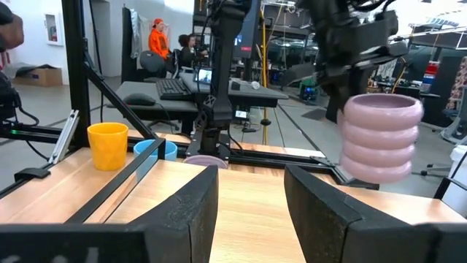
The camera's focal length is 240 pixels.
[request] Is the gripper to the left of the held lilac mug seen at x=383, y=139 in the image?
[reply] yes
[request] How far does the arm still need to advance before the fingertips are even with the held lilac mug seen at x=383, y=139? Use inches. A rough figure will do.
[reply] 8
